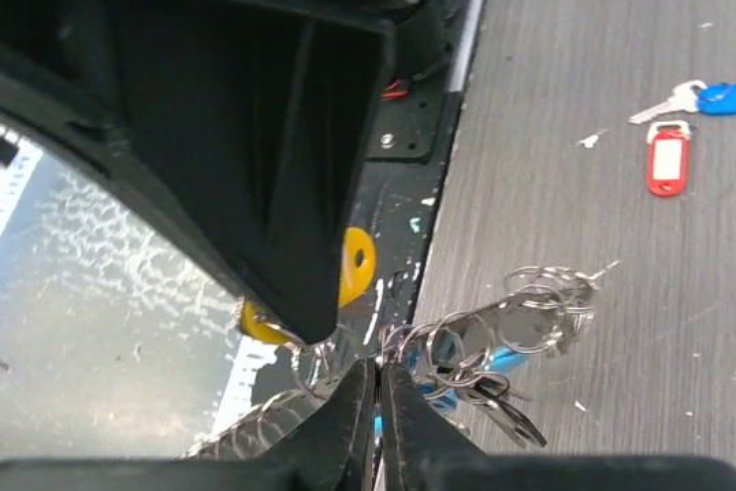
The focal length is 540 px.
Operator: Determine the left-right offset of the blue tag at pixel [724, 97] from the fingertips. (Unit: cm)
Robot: 22.8 centimeters right
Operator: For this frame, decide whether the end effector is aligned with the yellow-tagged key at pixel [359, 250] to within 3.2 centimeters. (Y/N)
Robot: Y
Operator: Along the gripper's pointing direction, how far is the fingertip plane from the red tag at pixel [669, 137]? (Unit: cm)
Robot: 23.4 centimeters
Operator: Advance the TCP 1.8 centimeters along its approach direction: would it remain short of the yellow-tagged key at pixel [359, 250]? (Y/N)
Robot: Y
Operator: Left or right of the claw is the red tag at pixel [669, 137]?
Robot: Right
